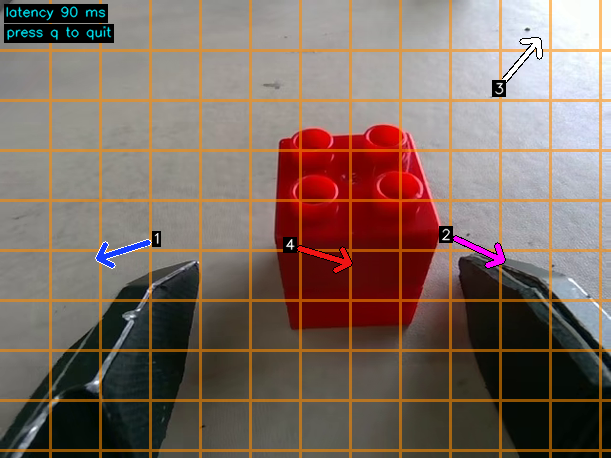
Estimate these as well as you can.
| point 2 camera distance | 3 inches |
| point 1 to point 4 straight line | 3 inches |
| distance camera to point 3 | 8 inches |
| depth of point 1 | 5 inches |
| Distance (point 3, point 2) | 7 inches |
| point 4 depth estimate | 3 inches |
